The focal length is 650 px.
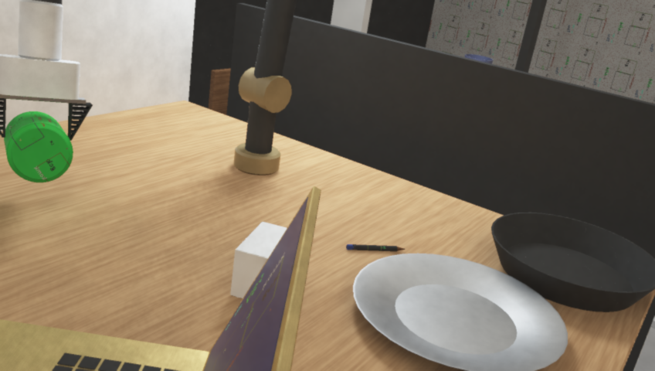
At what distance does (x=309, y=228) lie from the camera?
494 mm

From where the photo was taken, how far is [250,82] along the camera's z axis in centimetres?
109.5

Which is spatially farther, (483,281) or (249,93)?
(249,93)

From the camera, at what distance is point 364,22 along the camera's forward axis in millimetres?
2652

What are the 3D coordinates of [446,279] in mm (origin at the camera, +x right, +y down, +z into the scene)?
(160, 126, 865)

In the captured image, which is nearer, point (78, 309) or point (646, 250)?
point (78, 309)

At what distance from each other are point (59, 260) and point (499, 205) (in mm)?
859

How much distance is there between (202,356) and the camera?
63.4 centimetres

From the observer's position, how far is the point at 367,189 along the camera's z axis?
1.147 m

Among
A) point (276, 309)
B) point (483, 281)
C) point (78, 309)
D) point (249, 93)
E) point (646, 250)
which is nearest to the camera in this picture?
point (276, 309)

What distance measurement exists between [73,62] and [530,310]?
672 millimetres

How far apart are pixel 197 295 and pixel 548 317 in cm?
42.6

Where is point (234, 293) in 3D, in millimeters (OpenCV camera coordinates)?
(-110, 127, 762)

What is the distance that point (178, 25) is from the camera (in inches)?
55.65

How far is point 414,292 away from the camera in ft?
2.712

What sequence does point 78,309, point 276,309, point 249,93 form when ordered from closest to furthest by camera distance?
1. point 276,309
2. point 78,309
3. point 249,93

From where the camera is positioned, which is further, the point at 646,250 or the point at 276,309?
the point at 646,250

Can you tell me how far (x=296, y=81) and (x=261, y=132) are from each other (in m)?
0.437

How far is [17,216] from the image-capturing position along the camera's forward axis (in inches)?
34.11

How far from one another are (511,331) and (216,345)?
1.194 feet

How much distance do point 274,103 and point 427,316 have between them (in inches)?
19.02

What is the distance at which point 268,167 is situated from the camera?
1.132 m

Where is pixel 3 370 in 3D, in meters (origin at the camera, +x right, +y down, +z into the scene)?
(-0.288, 0.165, 0.575)
